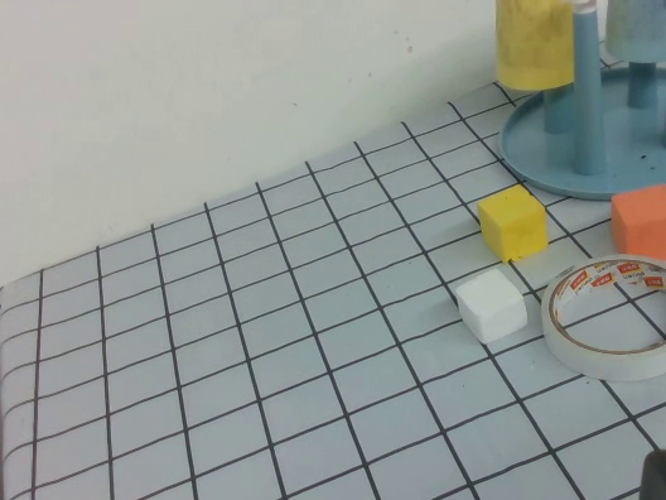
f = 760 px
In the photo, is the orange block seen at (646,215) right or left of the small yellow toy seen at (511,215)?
right
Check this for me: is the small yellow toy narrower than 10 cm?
yes
